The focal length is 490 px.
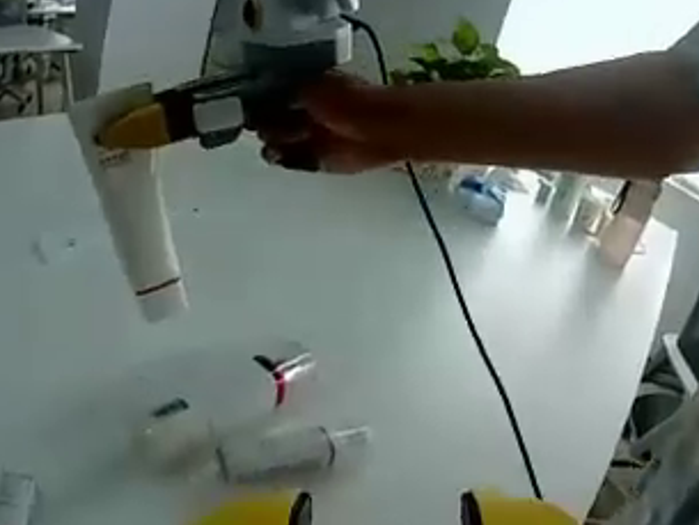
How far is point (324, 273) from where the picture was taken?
0.601m

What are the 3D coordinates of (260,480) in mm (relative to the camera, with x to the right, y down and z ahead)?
(-66, 156, 320)

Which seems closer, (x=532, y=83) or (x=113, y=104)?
(x=113, y=104)

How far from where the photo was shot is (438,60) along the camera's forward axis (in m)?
1.046

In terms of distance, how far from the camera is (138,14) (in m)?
2.255

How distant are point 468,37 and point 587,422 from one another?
3.012ft

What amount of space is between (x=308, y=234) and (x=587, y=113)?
1.501ft

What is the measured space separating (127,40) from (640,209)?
8.488ft

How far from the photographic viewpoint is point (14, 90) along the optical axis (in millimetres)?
2803

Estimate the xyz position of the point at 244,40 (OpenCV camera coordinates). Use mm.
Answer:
(-78, -160, 319)

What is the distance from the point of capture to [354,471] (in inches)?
13.66

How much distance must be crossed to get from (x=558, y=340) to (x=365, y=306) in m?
0.269

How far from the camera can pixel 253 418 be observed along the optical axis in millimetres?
370

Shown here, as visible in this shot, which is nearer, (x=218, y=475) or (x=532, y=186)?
(x=218, y=475)

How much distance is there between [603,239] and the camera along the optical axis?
976mm

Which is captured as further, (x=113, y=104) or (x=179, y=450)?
(x=179, y=450)

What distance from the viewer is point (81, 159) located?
0.722 metres

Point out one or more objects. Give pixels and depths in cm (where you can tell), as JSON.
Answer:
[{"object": "white tube", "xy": [143, 230], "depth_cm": 32.6}, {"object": "black cable", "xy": [464, 308]}, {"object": "red cap", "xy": [283, 374], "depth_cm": 39.4}]
